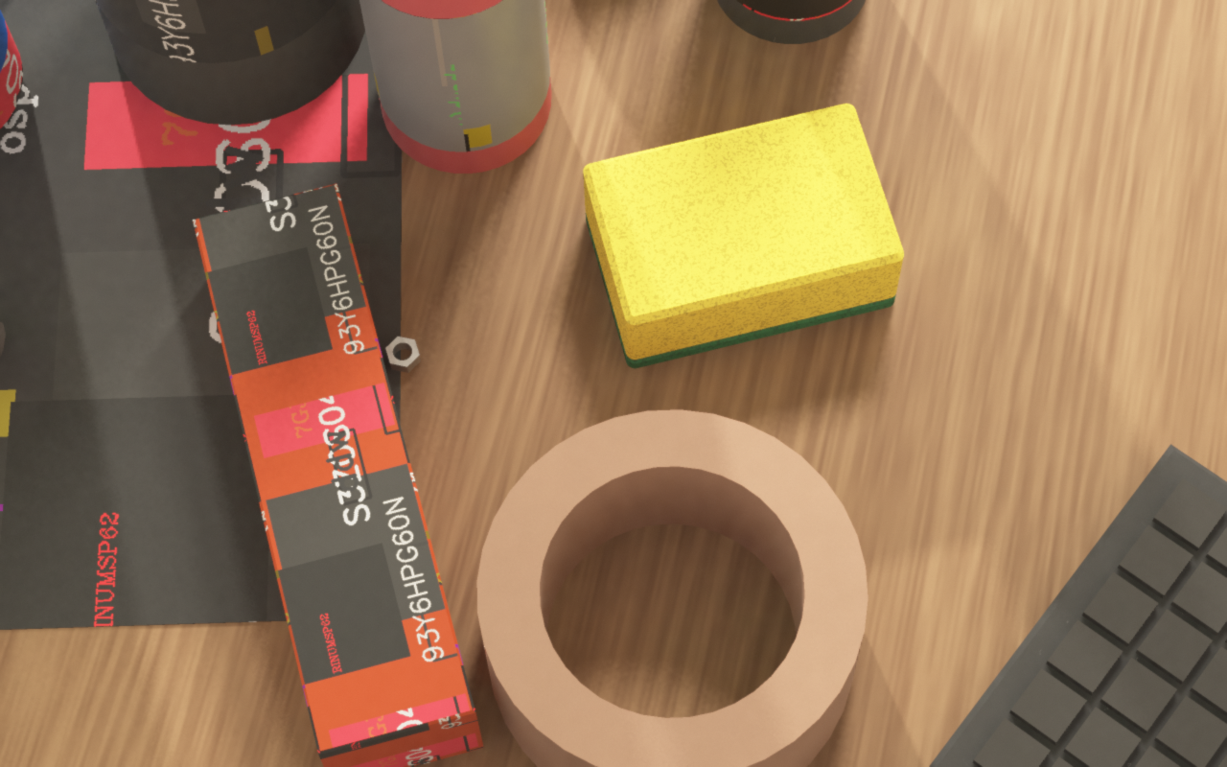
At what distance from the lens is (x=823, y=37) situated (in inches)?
33.81

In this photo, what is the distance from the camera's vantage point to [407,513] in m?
0.75

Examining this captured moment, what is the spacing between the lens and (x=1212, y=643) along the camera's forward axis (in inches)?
29.83

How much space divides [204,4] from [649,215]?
0.495 feet

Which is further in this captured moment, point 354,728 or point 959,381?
point 959,381

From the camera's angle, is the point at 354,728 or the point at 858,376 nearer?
the point at 354,728

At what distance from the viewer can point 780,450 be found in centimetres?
74.8

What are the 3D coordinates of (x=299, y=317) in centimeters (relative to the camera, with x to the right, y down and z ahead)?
(-9.6, -2.0, 77.7)

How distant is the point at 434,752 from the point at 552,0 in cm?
26.7

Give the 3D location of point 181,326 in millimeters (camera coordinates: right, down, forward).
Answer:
(-139, -18, 819)

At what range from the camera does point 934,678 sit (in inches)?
30.28

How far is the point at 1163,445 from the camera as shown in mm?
798

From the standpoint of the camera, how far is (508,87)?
80.0 centimetres

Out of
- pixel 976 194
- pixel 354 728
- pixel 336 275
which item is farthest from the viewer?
pixel 976 194

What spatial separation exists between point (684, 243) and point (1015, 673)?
0.17 metres

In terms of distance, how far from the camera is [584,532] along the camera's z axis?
0.77 metres

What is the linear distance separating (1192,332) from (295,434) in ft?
0.94

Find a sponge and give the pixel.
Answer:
[742, 235]
